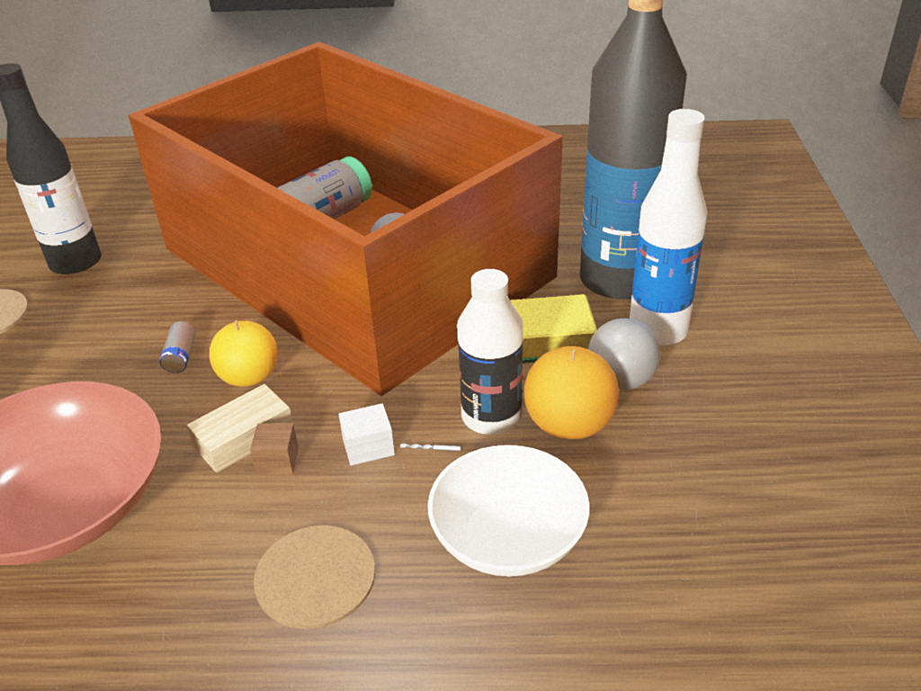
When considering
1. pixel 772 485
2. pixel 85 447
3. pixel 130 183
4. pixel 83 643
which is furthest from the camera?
pixel 130 183

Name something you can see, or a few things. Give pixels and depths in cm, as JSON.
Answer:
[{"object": "bowl", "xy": [508, 509], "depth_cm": 75.2}, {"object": "bottle", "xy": [490, 356], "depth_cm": 76.6}]

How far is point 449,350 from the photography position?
0.917 m

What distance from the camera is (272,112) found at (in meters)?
1.090

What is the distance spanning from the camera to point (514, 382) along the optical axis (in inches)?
31.31

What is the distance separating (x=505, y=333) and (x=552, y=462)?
0.112 metres

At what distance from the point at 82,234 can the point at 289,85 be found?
0.969 feet

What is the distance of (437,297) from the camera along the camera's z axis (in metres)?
0.864

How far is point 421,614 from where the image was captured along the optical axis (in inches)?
26.90

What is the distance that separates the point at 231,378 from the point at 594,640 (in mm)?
411

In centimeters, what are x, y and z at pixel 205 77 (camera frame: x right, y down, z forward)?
(-95.2, -99.9, 341.3)

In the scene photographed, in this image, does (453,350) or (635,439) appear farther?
(453,350)

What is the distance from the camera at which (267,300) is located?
37.28 inches

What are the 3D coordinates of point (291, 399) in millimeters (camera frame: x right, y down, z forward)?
(-161, 51, 870)

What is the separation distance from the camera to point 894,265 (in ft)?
7.706

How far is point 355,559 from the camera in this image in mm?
719

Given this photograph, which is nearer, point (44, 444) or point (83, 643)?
point (83, 643)

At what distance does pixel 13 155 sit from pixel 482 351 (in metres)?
0.560
